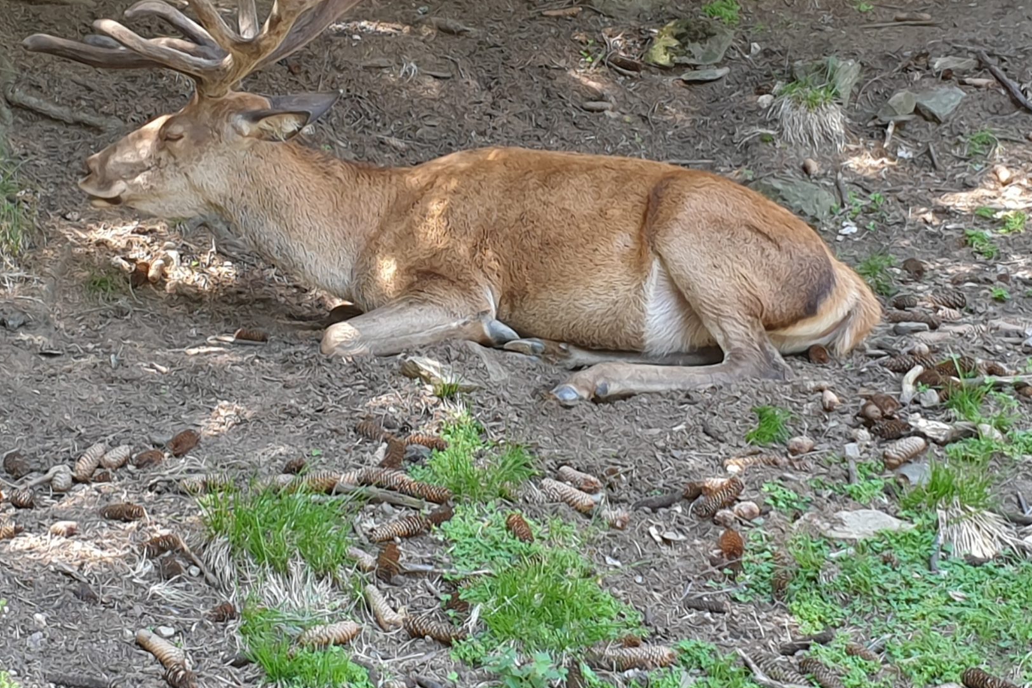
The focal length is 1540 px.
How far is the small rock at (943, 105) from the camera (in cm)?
836.7
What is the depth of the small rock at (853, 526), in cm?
483.2
